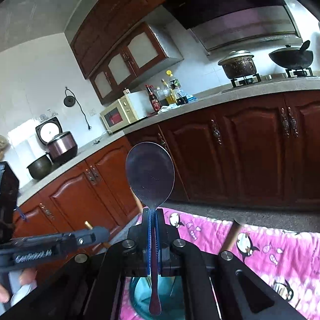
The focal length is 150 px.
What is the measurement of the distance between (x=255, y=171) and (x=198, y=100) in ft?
1.682

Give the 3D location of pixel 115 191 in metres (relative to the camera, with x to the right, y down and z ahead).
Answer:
(-0.359, 0.255, 1.181)

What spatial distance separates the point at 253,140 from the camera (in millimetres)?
690

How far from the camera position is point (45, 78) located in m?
1.172

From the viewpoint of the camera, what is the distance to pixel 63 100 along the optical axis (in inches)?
53.66

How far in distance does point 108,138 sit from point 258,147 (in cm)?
106.0

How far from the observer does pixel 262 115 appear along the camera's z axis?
1.962 feet

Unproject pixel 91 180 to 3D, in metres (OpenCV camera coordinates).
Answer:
(-0.510, 0.148, 1.038)

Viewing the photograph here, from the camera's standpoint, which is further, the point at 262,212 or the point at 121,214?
the point at 121,214

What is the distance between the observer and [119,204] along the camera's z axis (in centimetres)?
119.3

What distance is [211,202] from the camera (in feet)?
3.575

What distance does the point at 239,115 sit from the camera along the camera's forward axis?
2.221ft

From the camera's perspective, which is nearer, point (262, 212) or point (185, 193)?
point (262, 212)

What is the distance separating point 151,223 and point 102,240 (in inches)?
3.46

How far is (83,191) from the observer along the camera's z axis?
0.984 meters

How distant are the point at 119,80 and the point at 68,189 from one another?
3.762ft
